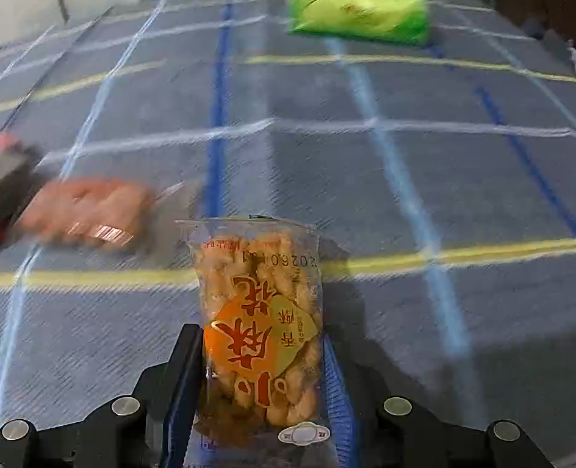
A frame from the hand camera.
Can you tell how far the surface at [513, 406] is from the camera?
about 0.125 m
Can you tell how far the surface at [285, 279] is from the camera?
about 0.125 m
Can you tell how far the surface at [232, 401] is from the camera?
about 0.100 m
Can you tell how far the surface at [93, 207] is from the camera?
about 0.175 m
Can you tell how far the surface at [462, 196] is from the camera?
about 0.199 m
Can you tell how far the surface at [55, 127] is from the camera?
about 0.257 m
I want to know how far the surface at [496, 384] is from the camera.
about 0.132 m
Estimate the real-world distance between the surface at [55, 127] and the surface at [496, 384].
about 0.340 m
